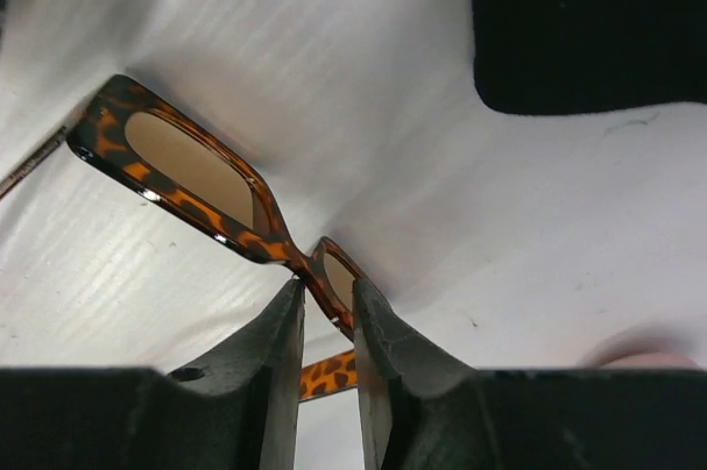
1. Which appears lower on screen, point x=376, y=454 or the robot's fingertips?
point x=376, y=454
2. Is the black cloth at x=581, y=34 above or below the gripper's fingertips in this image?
above
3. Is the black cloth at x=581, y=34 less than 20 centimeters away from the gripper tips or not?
yes
